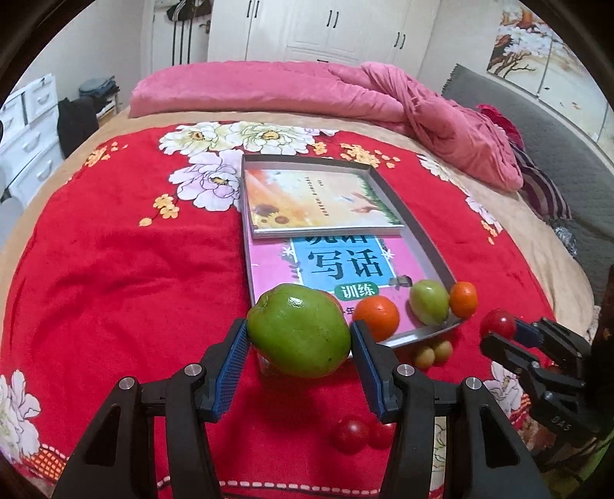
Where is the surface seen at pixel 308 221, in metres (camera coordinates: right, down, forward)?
(0.007, -0.048, 0.273)

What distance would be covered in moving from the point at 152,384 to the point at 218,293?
0.474 feet

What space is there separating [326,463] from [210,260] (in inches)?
8.35

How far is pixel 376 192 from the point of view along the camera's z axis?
1.174 ft

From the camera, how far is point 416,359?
0.637 ft

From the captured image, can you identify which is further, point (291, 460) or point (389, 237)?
point (389, 237)

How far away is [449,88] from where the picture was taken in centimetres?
137.1

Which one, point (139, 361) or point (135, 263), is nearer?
point (139, 361)

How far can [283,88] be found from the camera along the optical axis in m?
0.556

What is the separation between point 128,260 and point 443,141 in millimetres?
804

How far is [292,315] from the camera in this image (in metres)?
0.094

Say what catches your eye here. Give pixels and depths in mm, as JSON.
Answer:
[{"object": "grey tray", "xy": [416, 230], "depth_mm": 294}, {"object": "pink quilt", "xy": [345, 92], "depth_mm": 605}, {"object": "small green fruit", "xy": [429, 301], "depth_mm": 205}, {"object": "large green fruit", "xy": [299, 330], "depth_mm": 92}]

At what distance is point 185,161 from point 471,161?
2.588 feet

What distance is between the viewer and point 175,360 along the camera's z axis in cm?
15.9

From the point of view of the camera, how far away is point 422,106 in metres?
0.534

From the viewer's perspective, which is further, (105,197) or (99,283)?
(105,197)

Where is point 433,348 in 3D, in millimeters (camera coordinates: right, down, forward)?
(132, 86, 201)

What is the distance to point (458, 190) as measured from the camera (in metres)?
0.435
